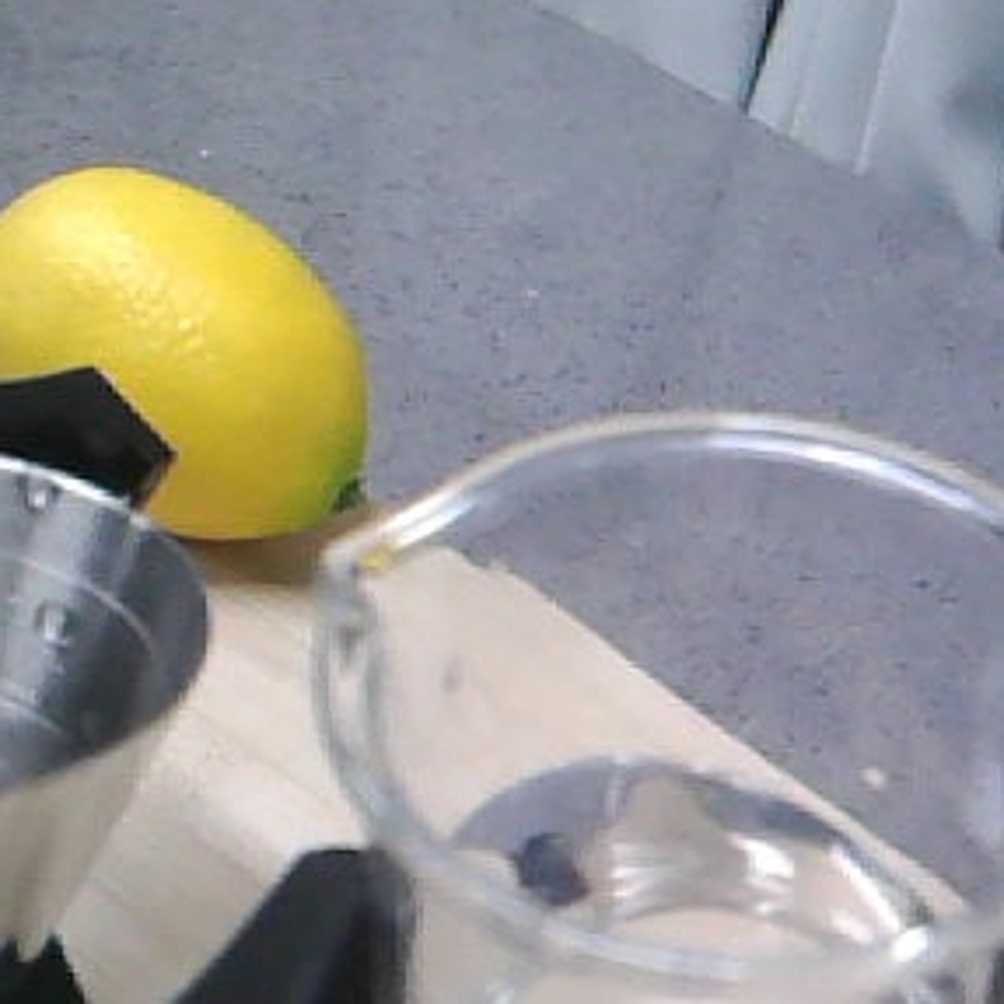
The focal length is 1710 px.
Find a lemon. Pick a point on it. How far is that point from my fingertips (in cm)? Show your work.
Where the fingertips would meet: pixel (733, 970), depth ≈ 11.7 cm
Lemon: pixel (138, 278), depth ≈ 31.7 cm
Ahead = object depth - fingertip depth = 31.7 - 11.7 = 20.0 cm
Right of the fingertips ≈ -10.9 cm
Down from the fingertips ≈ -7.4 cm
Straight-line distance = √(ahead² + right² + down²) = √(20.0² + (-10.9)² + (-7.4)²) = 23.9 cm
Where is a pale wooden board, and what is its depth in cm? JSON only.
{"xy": [239, 795], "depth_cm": 30.0}
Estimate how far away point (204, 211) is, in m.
0.33
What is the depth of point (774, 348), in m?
0.53
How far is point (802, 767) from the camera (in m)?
0.15
